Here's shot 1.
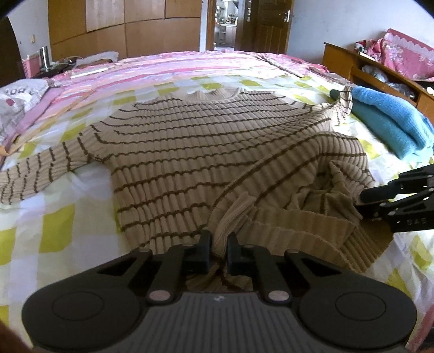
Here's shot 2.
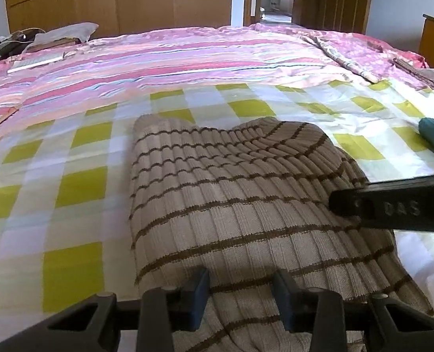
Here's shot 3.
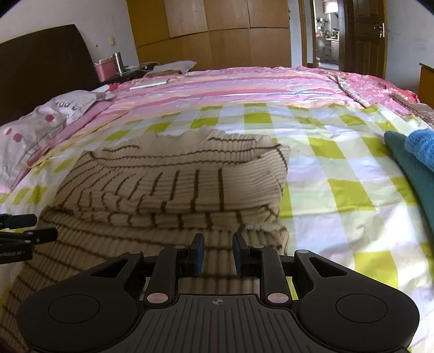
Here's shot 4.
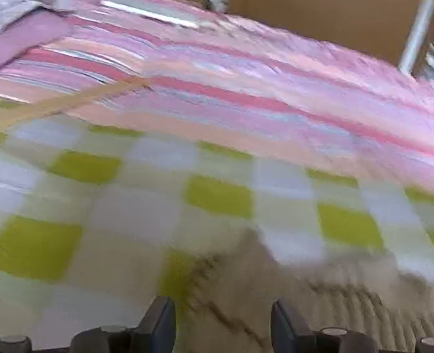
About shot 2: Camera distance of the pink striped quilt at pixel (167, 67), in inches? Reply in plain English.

24.2 in, roughly.

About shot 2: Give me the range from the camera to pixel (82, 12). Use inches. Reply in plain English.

66.6 in.

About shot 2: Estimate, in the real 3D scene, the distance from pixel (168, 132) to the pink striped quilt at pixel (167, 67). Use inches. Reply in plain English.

Around 15.0 in, point to point.

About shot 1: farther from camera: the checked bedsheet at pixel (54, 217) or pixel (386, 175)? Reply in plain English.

Pixel (386, 175).

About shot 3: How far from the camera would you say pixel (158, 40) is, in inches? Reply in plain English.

Pixel (158, 40) sits about 71.6 in away.

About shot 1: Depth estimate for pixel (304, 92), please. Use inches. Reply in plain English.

Looks like 20.5 in.

